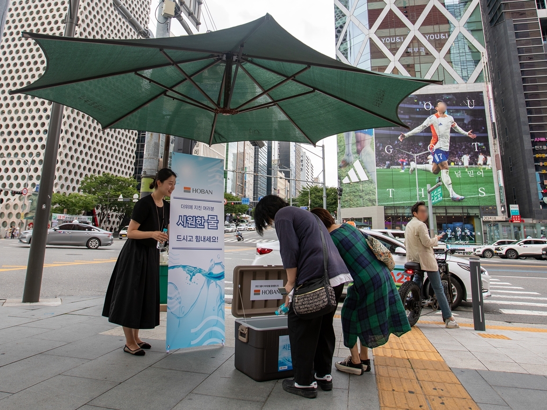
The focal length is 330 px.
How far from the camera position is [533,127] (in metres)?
52.9

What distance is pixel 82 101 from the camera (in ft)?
11.9

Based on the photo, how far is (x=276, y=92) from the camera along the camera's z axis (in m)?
3.94

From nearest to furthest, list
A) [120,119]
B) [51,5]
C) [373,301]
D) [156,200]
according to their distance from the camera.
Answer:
[373,301] < [156,200] < [120,119] < [51,5]

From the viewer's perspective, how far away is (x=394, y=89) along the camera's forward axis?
3.20 m

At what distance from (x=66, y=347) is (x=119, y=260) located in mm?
1104

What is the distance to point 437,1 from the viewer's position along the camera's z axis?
163ft

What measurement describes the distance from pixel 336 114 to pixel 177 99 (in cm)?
190

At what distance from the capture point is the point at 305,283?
2455mm

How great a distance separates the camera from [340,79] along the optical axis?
317 centimetres

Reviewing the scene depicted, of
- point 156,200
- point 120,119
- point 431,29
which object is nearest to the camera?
point 156,200

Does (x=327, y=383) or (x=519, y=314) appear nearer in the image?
(x=327, y=383)

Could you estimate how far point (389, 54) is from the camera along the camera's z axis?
48.6 metres

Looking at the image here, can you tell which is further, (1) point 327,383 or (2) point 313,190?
(2) point 313,190

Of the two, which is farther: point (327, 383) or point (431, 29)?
point (431, 29)

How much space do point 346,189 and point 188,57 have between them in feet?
159

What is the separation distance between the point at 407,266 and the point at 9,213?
7178cm

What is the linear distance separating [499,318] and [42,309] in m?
8.16

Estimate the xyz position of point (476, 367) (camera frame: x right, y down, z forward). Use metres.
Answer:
(2.00, 1.60, 3.26)

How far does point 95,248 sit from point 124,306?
19239 millimetres

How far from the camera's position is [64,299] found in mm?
6322

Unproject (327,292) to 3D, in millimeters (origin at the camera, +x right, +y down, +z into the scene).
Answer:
(397, 641, 2427)

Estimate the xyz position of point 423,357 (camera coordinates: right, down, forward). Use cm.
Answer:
(161, 164, 357)
